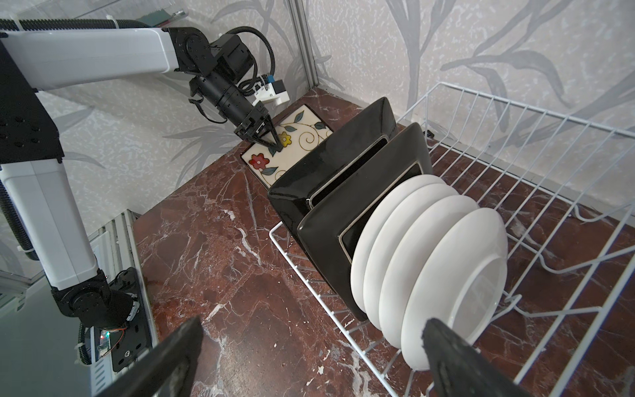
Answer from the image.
Question: Estimate how far from the lens the spot at 238,170 is. Report lengths in cm.
Answer: 64

Question: Out of the spot at 321,148 and the spot at 399,102, which one is the farther away?
Answer: spot at 399,102

Question: Estimate depth: the spot at 364,206. Report lengths in cm.
Answer: 25

Question: The spot at 539,207: more than 17 cm from the lens or not? (yes/no)
Answer: Yes

Question: depth from camera for the spot at 321,156
Report lengths in cm.
Answer: 28

